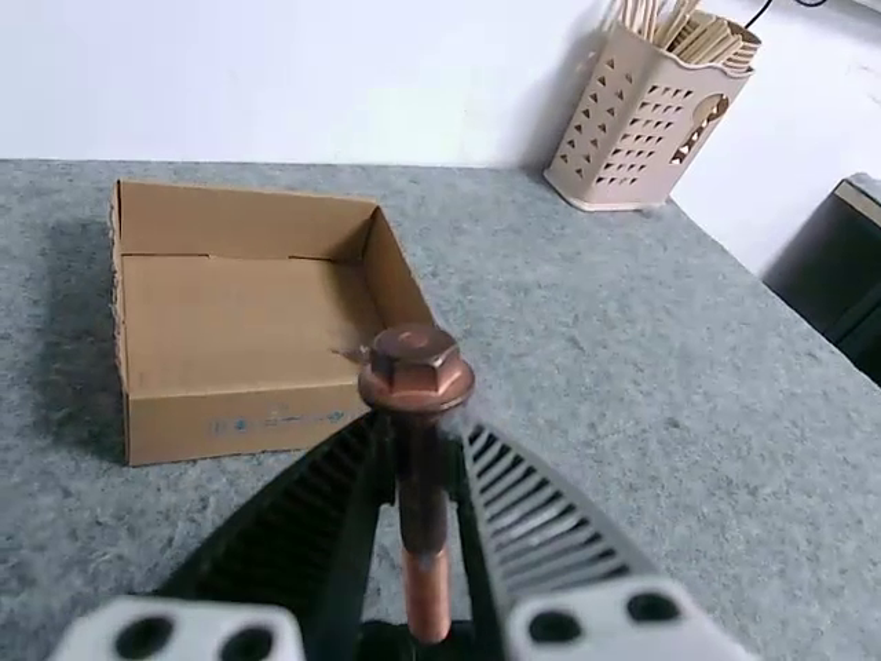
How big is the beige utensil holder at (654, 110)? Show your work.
True size ≈ 15.2 cm
Edges: (606, 209), (677, 59)
Apparent size = sqrt((677 - 606)^2 + (209 - 59)^2) = 166 px
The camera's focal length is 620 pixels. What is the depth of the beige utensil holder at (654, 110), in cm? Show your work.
Distance = focal length * true size / apparent size = 620 * 15.2 / 166 = 56.8 cm
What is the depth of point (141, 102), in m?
0.410
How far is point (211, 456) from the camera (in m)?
0.290
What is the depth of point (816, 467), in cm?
46.7
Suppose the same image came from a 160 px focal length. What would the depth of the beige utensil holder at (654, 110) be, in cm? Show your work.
Distance = focal length * true size / apparent size = 160 * 15.2 / 166 = 14.7 cm
